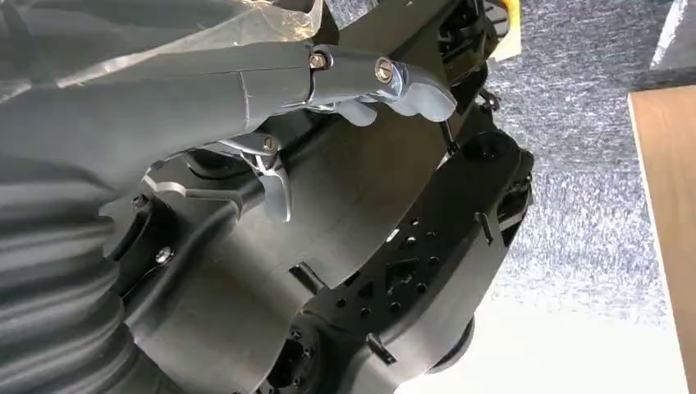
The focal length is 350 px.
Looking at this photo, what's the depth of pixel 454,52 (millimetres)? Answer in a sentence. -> From where the picture was taken, pixel 454,52 is about 240 mm away.
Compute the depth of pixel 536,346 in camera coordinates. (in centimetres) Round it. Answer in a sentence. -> In camera coordinates, pixel 536,346 has a depth of 154 cm.
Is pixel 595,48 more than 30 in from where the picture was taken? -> nope
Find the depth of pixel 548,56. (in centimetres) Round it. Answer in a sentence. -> Pixel 548,56 lies at roughly 61 cm from the camera.
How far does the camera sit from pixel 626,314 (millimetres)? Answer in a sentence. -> The depth of pixel 626,314 is 1274 mm.
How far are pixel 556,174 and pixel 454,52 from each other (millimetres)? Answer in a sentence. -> A straight line from pixel 556,174 to pixel 454,52 would be 703 mm long.
